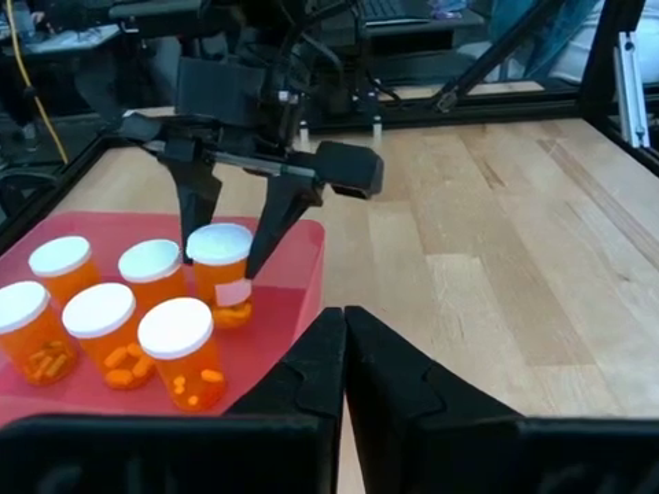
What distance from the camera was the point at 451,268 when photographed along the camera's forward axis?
0.410 m

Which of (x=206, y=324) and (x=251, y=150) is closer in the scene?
(x=206, y=324)

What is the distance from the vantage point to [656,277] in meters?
0.391

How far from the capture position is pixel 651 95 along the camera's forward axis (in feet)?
2.121

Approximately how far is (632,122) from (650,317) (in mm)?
324

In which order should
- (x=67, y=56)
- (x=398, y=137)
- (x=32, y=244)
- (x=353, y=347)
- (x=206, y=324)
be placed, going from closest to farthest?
(x=353, y=347) → (x=206, y=324) → (x=32, y=244) → (x=398, y=137) → (x=67, y=56)

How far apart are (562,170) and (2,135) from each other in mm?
2995

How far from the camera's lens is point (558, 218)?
18.25 inches

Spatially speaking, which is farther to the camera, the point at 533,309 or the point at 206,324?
the point at 533,309

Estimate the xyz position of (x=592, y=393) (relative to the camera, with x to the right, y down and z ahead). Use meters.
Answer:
(0.177, 0.099, 0.307)

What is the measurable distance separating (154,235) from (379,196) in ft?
0.829

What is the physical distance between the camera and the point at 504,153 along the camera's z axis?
58.2 cm

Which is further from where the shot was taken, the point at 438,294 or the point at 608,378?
the point at 438,294

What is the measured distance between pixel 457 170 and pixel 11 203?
0.555 m

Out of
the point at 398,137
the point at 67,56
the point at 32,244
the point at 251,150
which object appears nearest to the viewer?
the point at 251,150

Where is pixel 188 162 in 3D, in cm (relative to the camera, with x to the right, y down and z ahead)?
(-9.9, -5.9, 30.7)

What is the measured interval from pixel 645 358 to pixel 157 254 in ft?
1.201

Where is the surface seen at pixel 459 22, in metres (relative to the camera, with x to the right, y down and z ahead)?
(0.265, -0.461, 0.927)

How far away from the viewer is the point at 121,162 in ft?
2.032

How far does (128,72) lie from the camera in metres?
1.840

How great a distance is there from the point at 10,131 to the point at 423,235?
2899 mm

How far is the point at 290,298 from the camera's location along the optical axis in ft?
1.266

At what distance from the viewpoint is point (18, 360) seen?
30.0 centimetres
